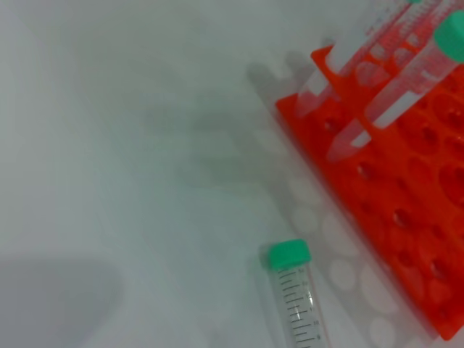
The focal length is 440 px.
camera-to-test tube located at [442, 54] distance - 0.186 m
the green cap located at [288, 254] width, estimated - 0.013 m
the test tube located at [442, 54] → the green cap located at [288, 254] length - 0.112 m
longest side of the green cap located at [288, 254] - 0.020 m
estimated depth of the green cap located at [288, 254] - 0.217 m
